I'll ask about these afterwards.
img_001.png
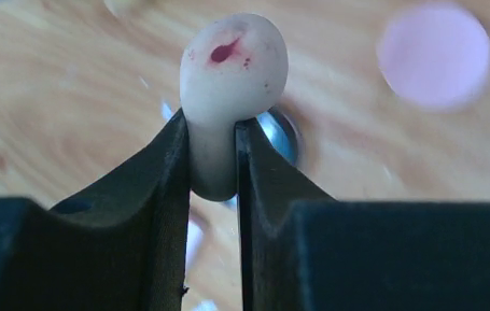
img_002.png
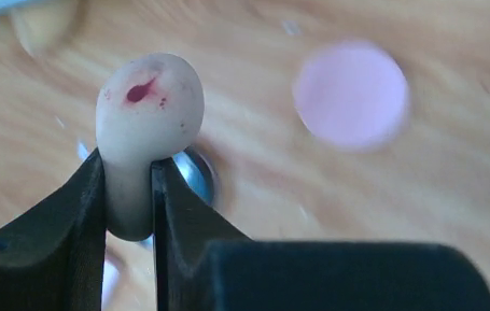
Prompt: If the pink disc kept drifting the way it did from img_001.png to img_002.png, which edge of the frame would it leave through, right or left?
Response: Left.

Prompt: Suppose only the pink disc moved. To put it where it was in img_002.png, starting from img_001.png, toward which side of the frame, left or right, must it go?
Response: Left.

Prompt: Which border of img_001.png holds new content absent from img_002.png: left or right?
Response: Left.

